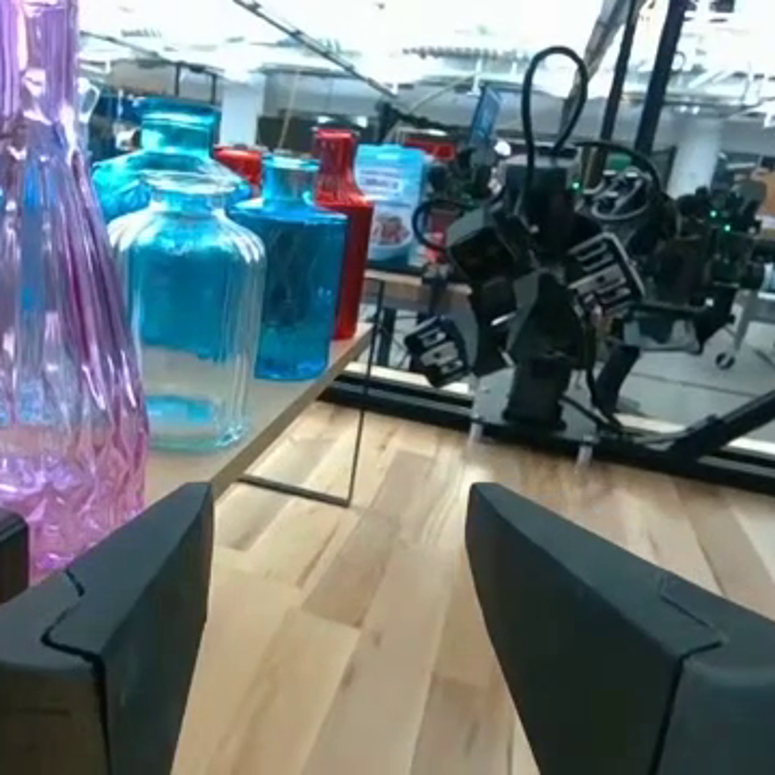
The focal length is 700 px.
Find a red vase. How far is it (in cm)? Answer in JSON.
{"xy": [336, 184], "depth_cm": 42.6}
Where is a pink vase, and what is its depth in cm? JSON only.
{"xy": [16, 416], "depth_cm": 16.9}
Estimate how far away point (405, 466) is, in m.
0.635
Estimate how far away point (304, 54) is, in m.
4.357
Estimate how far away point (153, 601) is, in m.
0.072
